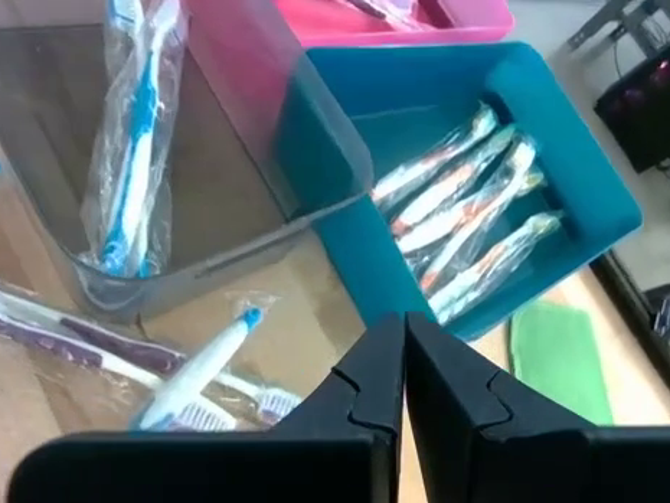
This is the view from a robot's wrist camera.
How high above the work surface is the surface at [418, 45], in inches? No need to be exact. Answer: ~2 inches
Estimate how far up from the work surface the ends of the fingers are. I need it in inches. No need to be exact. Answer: ~6 inches
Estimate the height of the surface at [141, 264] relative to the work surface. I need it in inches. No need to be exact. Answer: ~1 inch
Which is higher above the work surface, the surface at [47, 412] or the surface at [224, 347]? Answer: The surface at [224, 347]
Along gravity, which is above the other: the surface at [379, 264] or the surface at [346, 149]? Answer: The surface at [346, 149]
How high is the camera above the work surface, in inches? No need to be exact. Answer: ~9 inches
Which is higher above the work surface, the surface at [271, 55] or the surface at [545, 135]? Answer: The surface at [271, 55]
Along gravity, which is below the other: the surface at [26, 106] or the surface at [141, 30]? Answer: The surface at [26, 106]
